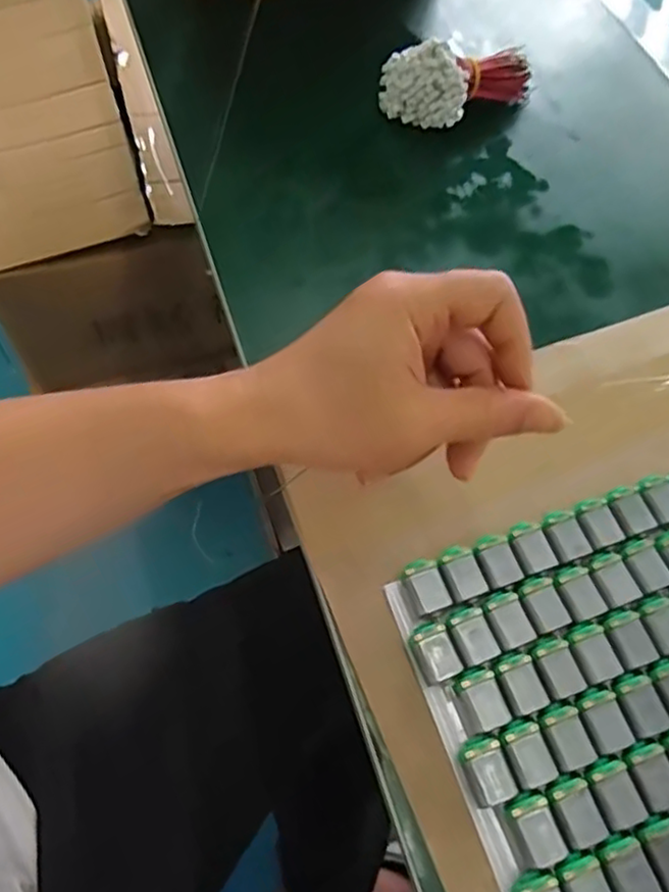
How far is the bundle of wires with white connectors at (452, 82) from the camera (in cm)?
49.4
